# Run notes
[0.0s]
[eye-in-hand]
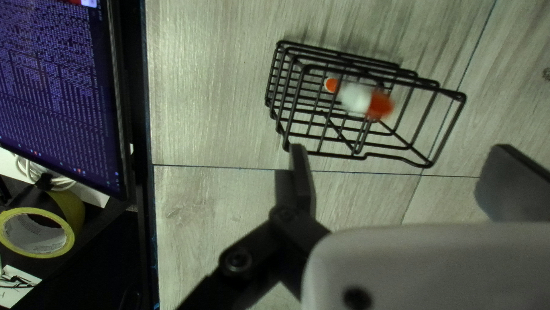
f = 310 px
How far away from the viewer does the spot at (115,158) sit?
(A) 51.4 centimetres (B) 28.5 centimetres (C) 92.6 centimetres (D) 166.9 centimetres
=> B
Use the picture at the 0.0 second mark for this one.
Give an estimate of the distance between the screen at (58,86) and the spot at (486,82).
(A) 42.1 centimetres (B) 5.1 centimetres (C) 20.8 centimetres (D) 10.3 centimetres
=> A
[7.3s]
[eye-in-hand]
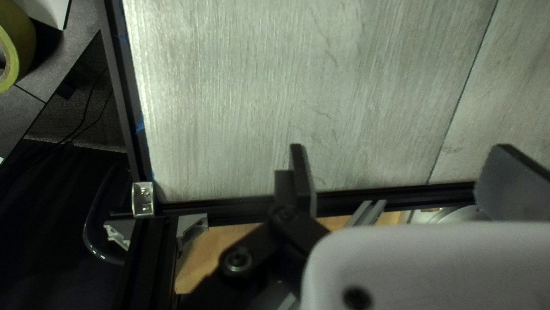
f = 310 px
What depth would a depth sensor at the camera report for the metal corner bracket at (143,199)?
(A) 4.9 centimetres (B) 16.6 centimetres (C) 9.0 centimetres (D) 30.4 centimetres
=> D
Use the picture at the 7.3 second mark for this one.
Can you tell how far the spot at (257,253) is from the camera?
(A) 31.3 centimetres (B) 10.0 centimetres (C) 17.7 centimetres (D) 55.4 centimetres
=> B
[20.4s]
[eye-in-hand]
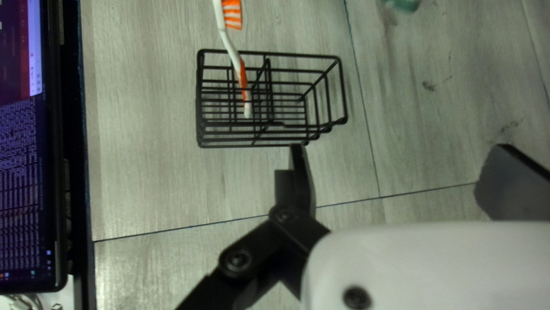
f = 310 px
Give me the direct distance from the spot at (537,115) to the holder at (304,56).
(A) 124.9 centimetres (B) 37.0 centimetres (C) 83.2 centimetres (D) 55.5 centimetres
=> B
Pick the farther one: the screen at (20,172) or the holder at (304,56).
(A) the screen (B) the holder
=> B
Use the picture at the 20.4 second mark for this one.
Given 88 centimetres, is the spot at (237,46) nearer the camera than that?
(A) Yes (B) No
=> A
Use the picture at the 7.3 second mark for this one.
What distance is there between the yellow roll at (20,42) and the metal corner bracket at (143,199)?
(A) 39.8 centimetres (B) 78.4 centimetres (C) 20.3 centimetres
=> C
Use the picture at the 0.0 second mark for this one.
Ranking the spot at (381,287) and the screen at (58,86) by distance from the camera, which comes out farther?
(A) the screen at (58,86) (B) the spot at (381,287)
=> A
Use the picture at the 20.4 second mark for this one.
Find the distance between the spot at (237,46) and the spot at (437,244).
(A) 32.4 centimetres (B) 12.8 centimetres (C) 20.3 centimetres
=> A
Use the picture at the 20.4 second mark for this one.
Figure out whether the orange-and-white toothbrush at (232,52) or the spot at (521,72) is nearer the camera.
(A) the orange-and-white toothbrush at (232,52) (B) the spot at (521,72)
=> A
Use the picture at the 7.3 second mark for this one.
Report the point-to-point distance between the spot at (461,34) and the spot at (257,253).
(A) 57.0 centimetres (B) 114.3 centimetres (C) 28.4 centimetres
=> C
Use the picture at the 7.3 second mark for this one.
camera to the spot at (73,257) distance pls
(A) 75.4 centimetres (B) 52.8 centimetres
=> A
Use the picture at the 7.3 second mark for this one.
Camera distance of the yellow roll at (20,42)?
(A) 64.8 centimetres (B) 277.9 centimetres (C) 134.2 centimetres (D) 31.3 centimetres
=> D
